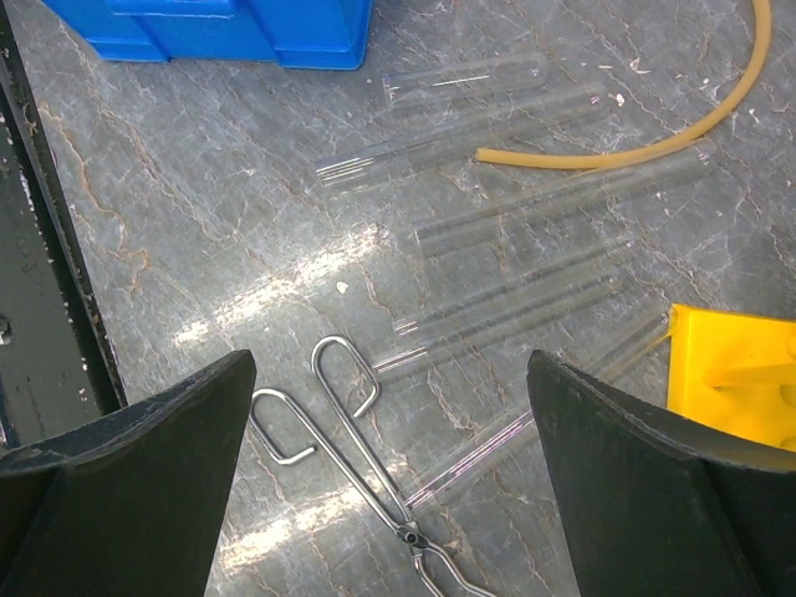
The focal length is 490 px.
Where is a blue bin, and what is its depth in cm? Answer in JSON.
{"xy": [302, 34], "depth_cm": 28.7}
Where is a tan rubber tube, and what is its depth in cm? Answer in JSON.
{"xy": [513, 158], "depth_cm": 29.1}
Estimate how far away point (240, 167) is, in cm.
31.4
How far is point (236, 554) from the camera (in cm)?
27.5
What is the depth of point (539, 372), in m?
0.140
